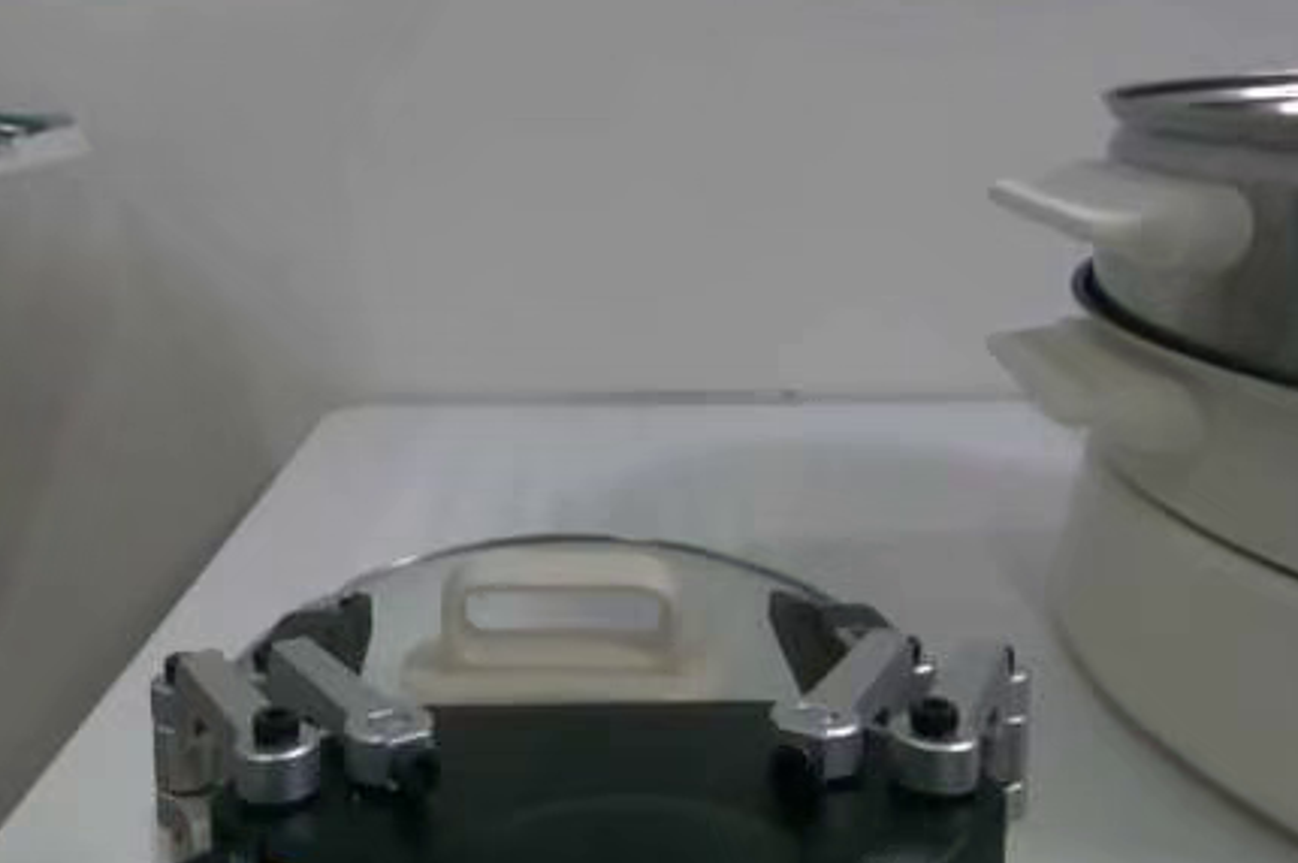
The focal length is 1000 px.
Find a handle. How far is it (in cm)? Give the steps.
Location: (1172, 224)
Edges: (991, 188), (1252, 238)
Size in the image = √((1252 − 991)² + (238 − 188)²) = 266 px
True size ≈ 8.2 cm
Depth = focal length × true size / size in the image = 1000 × 8.2 / 266 = 30.8 cm
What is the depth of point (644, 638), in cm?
35.7
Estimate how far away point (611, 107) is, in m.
0.644
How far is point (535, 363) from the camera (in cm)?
70.2
